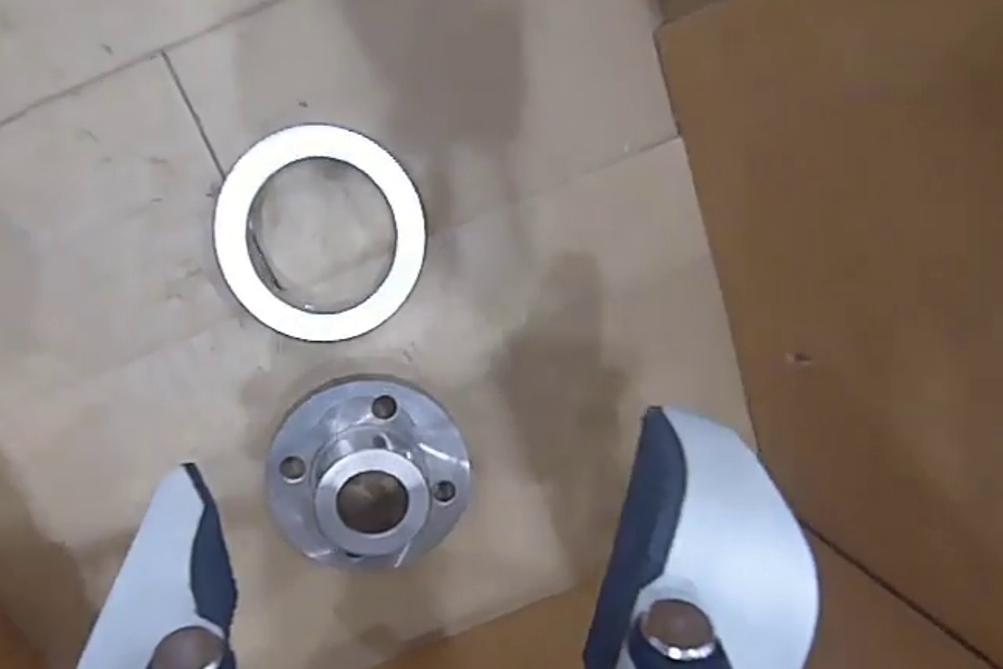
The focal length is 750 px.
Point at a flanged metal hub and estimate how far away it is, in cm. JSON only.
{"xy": [366, 463], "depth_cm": 19.6}
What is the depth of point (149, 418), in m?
0.199
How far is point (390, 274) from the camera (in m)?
0.195
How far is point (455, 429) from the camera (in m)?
0.206
